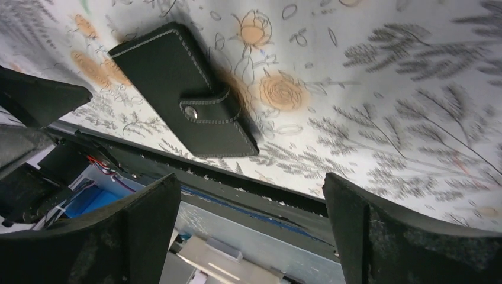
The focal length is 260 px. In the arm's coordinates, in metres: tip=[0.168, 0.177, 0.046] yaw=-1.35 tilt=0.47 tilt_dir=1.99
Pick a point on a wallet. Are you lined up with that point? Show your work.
Wallet: pixel (161, 60)
Where the gripper would land: (280, 124)
Error right in the picture ≈ -0.075 m
Error up in the picture ≈ 0.037 m
Picture right, in the arm's axes = (cos(yaw), sin(yaw)) = (cos(-1.35), sin(-1.35)) = (0.219, -0.976)
Picture up, in the arm's axes = (-sin(yaw), cos(yaw)) = (0.976, 0.219)
Move = error right × picture right + error up × picture up = -0.075 × (0.219, -0.976) + 0.037 × (0.976, 0.219) = (0.020, 0.081) m
New position = tip + move = (0.168, 0.177) + (0.020, 0.081) = (0.188, 0.258) m
Distance to move = √(0.020² + 0.081²) = 0.083 m
Lined up (within 0.02 m)? 0.083 ≥ 0.02, so no
